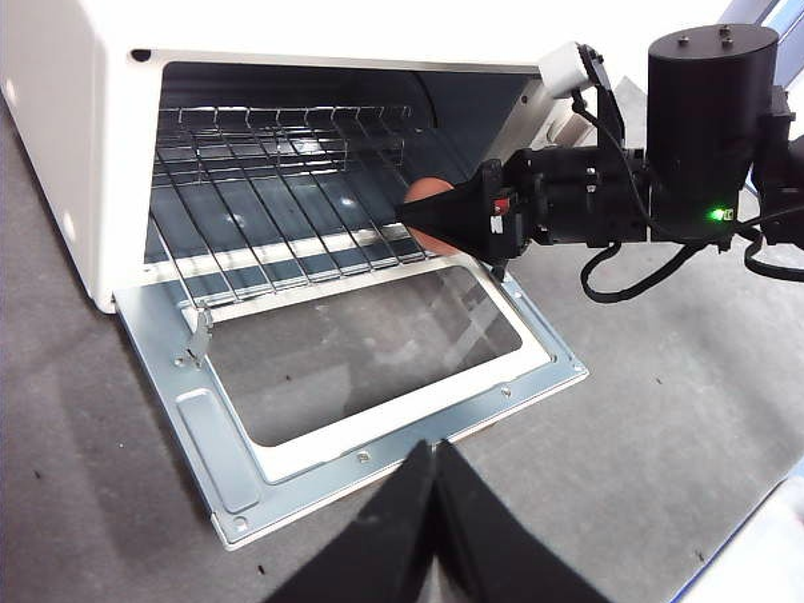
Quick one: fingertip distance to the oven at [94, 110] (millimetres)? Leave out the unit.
237
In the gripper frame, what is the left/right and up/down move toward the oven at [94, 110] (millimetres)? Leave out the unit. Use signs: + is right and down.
(-150, -60)
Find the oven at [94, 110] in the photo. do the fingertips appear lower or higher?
lower
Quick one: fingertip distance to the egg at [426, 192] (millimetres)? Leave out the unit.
342
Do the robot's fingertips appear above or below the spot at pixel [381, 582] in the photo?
above
